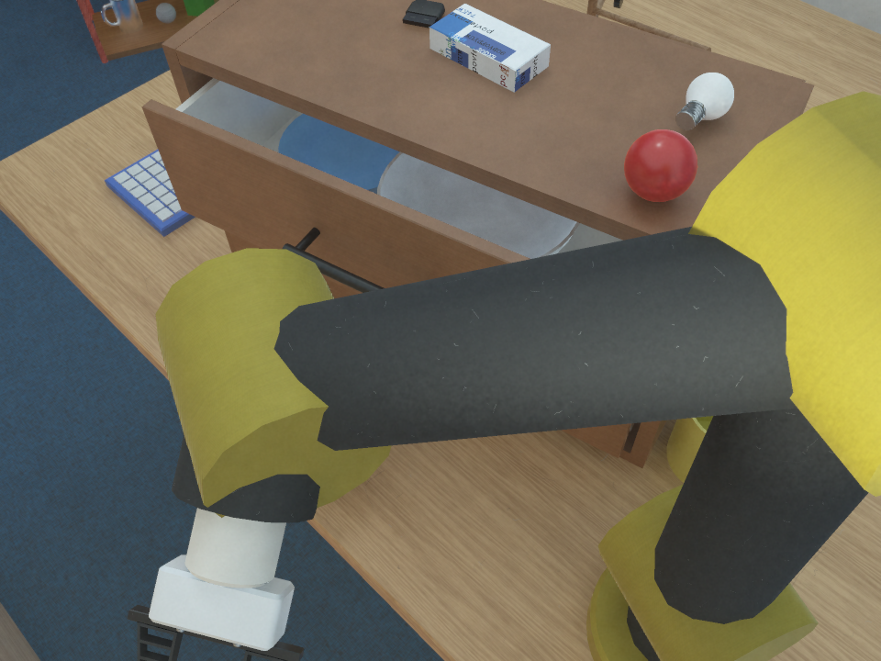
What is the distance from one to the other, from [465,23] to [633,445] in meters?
0.414

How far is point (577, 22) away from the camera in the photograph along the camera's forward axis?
2.394 ft

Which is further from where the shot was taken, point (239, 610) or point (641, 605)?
point (641, 605)

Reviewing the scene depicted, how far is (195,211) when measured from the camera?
31.00 inches

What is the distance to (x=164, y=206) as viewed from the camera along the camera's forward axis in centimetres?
101.2

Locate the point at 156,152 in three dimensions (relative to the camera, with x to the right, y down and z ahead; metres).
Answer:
(-0.372, -0.232, 1.071)

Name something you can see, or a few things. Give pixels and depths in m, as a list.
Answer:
- box (489,47): 0.673 m
- bulb (706,100): 0.619 m

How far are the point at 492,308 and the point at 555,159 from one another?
288mm

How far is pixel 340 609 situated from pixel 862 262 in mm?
1268

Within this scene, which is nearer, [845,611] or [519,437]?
[845,611]

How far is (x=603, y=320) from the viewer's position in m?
0.342

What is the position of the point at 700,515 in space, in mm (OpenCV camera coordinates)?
(149, 106, 468)

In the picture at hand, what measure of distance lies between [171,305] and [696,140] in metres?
0.410

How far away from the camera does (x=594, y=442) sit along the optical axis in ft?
2.606

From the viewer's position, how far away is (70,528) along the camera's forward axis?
4.934ft

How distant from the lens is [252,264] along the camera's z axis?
1.526 feet

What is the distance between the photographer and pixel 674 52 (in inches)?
27.56

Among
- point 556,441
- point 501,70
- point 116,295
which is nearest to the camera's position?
point 501,70
